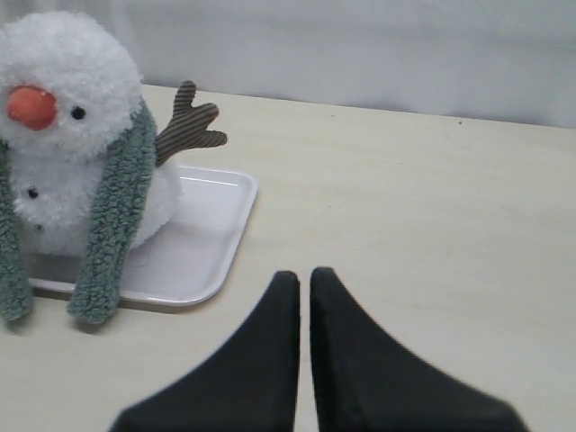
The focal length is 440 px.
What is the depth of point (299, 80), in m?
0.69
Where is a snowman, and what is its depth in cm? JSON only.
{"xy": [63, 81], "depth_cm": 28.4}
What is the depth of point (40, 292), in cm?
34.9
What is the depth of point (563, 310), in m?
0.37
